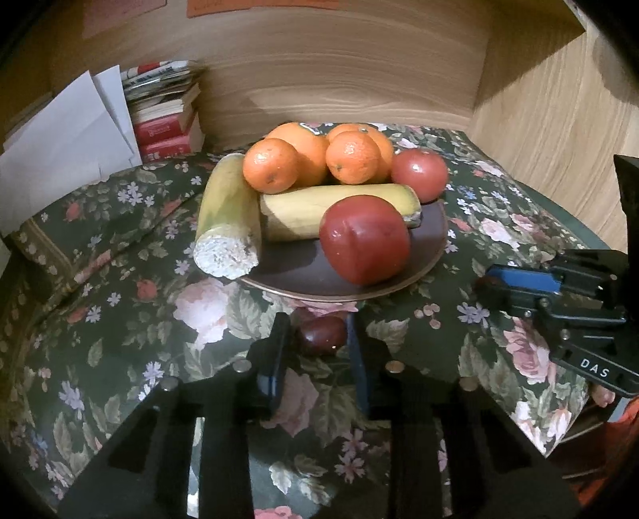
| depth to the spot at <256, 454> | 3 in |
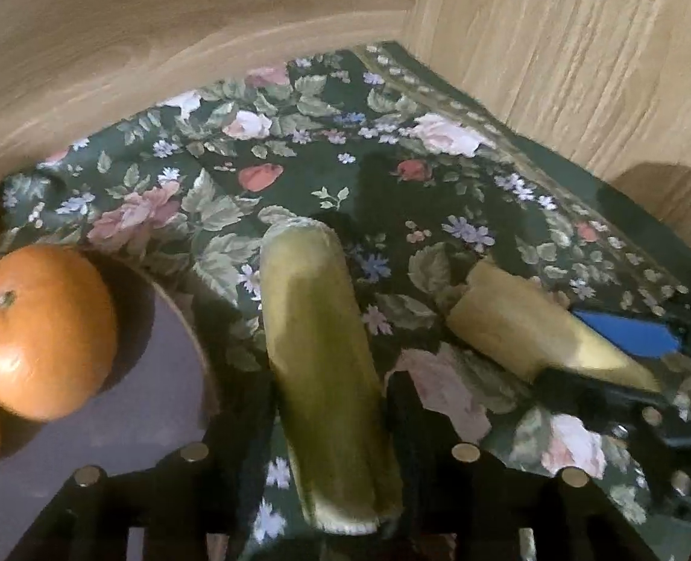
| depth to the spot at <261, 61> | 11 in |
